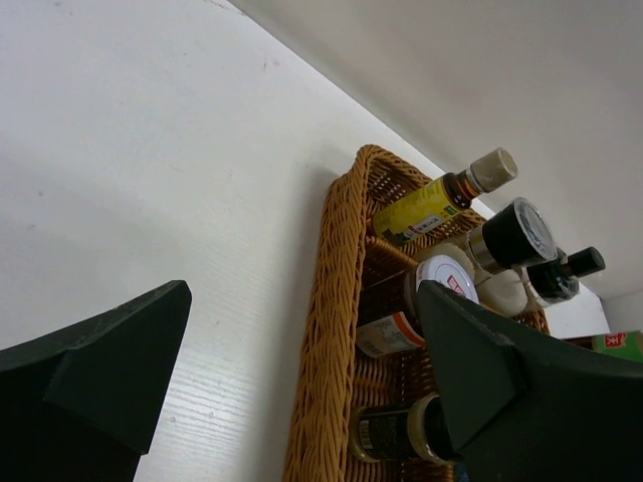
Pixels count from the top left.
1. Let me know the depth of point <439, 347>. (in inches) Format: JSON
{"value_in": 4.9}
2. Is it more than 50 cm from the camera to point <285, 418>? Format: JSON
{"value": false}
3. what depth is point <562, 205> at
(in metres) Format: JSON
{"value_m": 0.653}
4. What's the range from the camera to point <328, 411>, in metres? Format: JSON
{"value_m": 0.239}
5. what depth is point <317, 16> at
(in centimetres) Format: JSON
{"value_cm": 48.4}
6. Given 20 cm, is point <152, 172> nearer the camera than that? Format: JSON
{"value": false}
